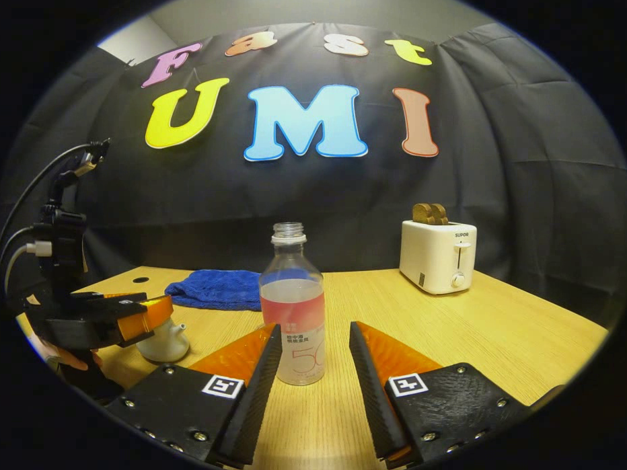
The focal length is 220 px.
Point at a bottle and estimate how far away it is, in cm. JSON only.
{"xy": [290, 280], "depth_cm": 15.0}
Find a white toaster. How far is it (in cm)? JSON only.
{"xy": [439, 246], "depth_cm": 34.8}
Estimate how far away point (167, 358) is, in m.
0.16
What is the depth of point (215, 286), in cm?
38.7
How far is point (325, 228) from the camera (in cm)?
57.8
